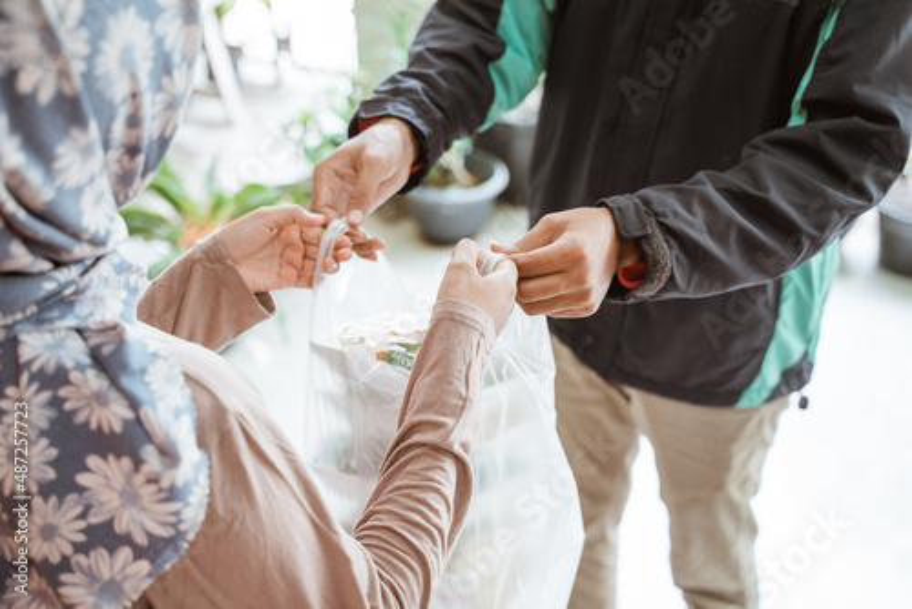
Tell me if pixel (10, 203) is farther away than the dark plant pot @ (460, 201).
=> no
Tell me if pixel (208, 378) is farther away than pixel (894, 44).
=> no
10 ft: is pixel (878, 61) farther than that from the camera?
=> no
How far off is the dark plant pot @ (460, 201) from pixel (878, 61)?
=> 5.1 ft
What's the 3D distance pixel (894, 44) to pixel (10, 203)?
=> 3.2 ft
